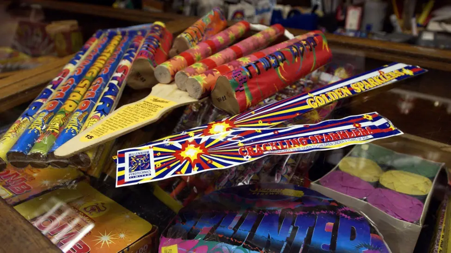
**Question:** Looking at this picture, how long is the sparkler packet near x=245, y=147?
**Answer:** 241 mm or so.

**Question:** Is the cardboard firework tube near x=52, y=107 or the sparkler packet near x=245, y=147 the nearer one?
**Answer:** I'd say the sparkler packet.

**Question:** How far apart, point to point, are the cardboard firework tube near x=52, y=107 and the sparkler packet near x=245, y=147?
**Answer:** Close to 200 mm.

